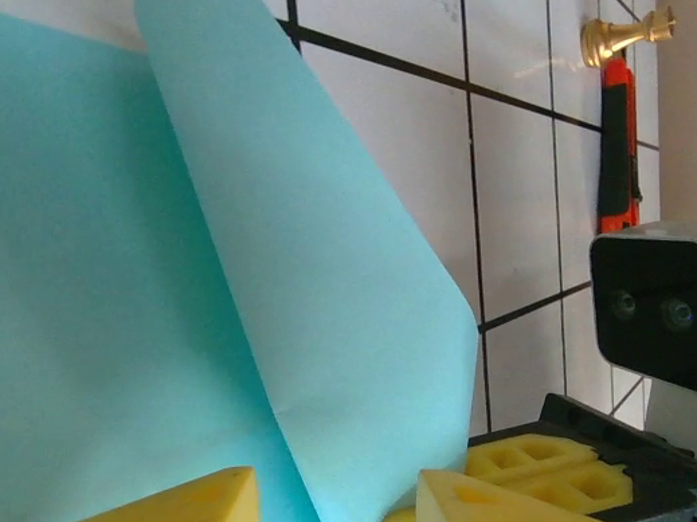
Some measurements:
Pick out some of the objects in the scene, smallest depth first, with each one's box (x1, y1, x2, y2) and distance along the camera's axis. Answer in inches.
1. gold chess piece: [582, 7, 677, 67]; 12.8 in
2. red and black utility knife: [598, 54, 642, 233]; 13.7 in

